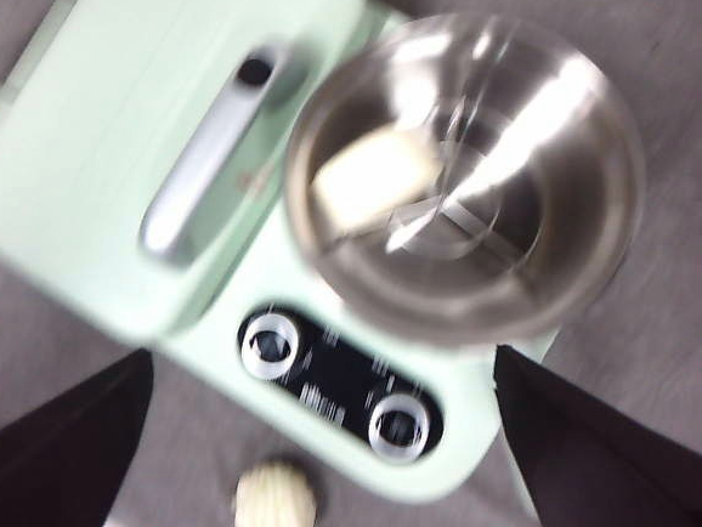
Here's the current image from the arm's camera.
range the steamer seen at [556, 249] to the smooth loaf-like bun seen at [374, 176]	3.5 in
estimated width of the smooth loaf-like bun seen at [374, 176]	1.5 in
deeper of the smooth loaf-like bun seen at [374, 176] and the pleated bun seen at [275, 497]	the pleated bun
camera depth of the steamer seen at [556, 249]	9.9 in
